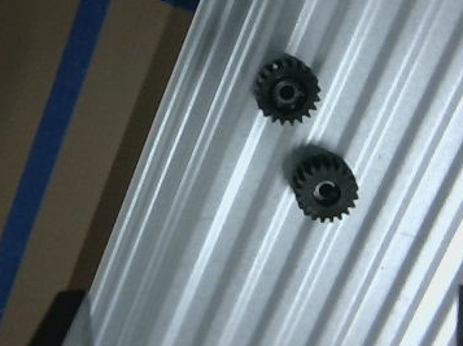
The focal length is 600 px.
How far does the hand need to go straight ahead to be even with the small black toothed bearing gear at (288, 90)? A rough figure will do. About 4 cm
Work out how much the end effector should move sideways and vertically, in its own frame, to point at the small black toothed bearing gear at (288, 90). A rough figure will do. 1 cm to the right / 5 cm up
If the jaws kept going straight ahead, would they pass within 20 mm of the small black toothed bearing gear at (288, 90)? No
